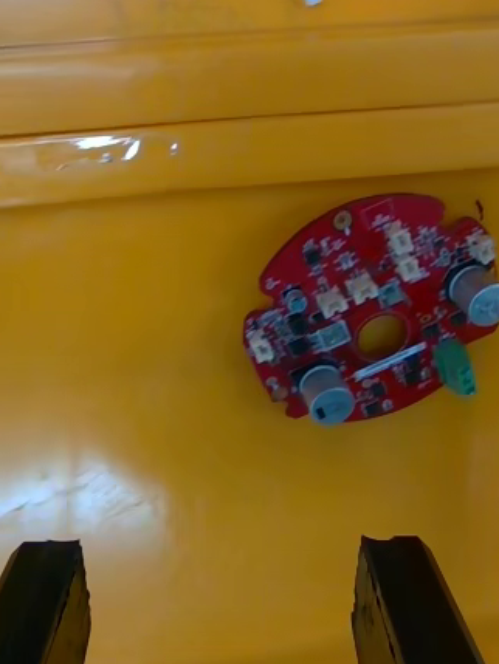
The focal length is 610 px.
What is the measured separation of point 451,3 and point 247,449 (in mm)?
174

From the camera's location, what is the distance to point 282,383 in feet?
0.731

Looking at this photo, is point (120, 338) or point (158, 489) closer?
point (120, 338)

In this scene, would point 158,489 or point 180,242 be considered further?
point 158,489

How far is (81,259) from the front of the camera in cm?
20.3

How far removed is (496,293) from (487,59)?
0.092m

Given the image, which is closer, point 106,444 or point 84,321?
point 84,321

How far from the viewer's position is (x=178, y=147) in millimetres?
129

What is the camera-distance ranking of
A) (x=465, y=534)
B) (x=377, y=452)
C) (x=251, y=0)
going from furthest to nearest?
(x=465, y=534), (x=377, y=452), (x=251, y=0)

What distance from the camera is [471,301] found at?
8.04 inches

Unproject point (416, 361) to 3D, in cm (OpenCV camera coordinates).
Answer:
(6.2, 1.0, 23.0)

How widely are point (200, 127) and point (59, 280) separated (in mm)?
98

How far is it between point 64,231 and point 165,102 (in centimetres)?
8.7

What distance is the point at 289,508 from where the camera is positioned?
0.855 ft

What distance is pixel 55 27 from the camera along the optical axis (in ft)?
0.564

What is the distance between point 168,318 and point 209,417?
0.044 metres

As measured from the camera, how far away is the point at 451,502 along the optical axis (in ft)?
0.894

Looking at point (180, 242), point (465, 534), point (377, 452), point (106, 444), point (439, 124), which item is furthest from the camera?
point (465, 534)

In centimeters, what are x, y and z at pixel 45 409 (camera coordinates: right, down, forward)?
(-7.5, 2.8, 22.5)

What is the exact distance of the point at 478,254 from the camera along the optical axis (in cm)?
20.6

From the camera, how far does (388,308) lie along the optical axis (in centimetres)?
21.5

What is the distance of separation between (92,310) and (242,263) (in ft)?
0.180

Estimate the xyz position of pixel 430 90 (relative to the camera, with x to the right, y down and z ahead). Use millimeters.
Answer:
(40, -54, 132)
